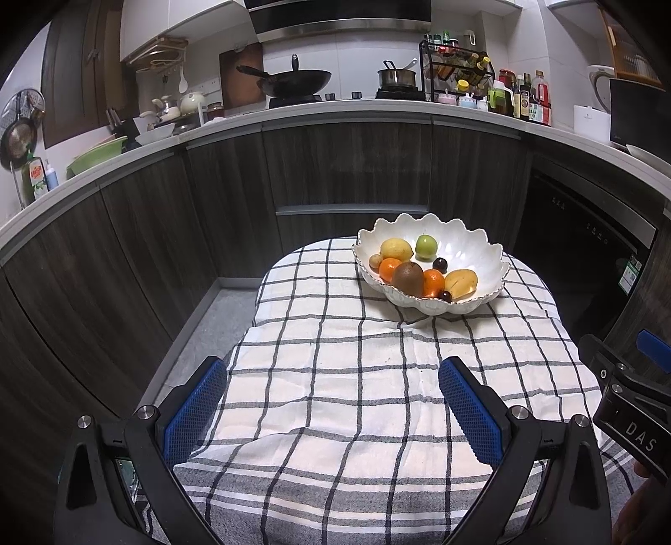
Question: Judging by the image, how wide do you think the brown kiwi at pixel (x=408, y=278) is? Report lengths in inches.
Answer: Probably around 2.0 inches.

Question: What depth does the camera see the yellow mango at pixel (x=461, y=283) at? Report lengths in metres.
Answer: About 0.392 metres.

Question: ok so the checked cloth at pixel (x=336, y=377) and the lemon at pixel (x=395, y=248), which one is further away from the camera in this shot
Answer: I'd go with the lemon.

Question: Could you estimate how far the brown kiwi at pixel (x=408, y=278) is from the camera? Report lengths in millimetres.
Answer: Its depth is about 372 millimetres.

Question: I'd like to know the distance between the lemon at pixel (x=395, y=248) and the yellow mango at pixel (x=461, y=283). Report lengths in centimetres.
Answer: 13.6 centimetres

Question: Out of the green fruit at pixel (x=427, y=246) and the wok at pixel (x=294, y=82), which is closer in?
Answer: I'd say the green fruit.

